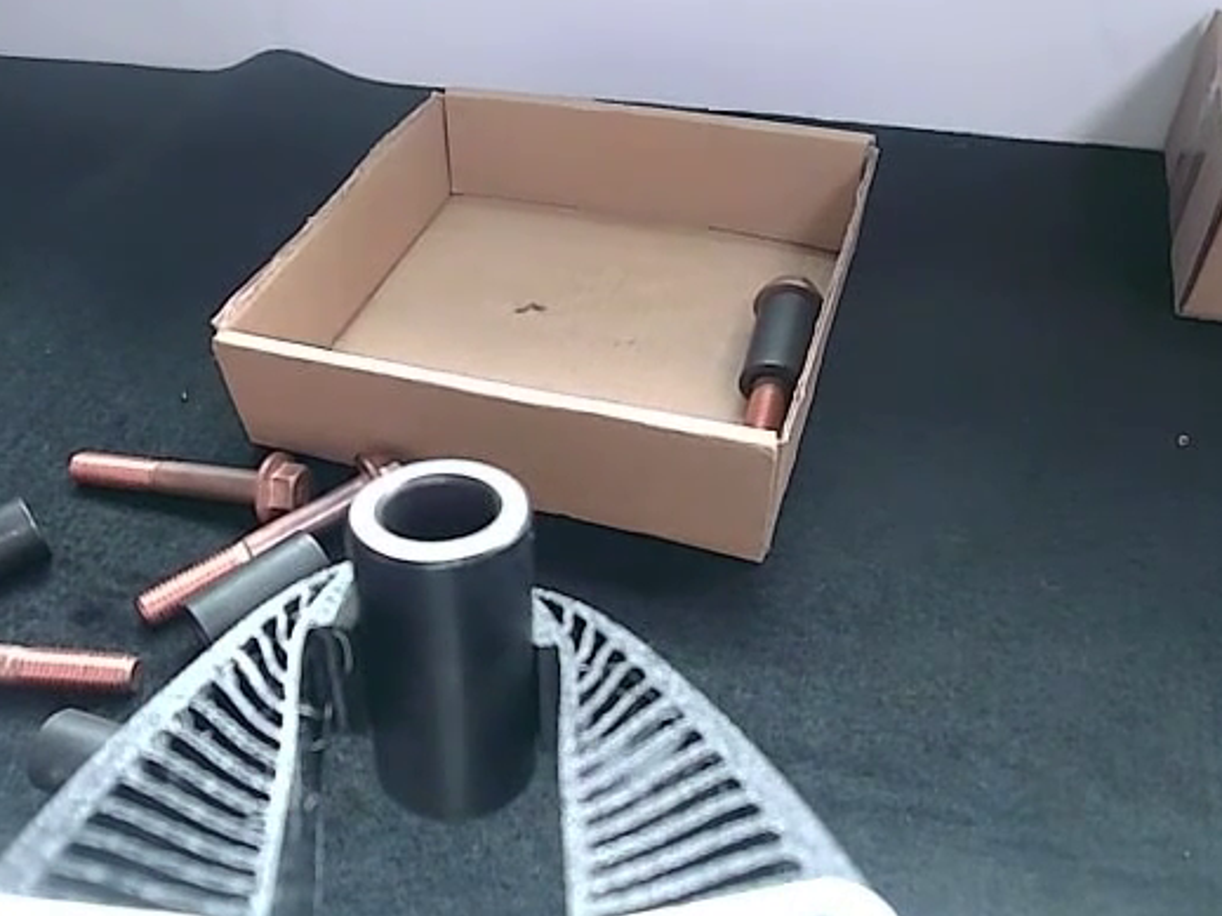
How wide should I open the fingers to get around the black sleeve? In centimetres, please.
2.0cm
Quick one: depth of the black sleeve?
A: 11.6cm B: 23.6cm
A
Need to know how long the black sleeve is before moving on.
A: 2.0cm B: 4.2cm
B
